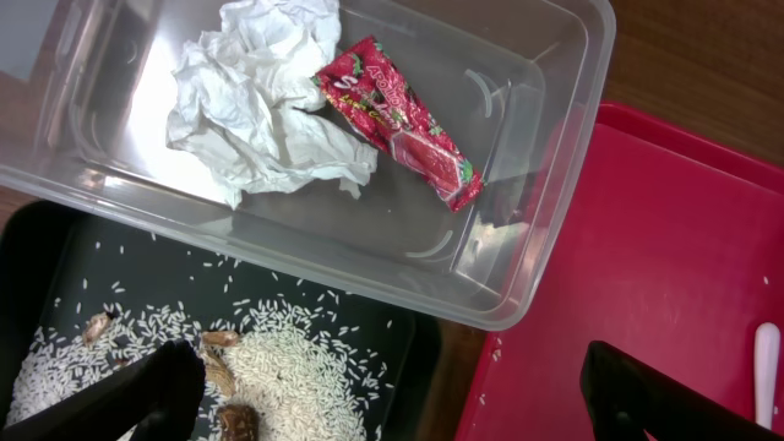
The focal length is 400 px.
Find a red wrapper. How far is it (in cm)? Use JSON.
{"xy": [404, 119], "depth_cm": 27.6}
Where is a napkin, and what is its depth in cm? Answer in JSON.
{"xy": [263, 103], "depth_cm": 23.9}
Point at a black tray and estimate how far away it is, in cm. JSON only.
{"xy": [37, 262], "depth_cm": 25.2}
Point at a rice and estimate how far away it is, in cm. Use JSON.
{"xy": [306, 368], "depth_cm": 28.5}
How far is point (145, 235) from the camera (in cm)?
26.9
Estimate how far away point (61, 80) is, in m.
0.25
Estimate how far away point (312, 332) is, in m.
0.28
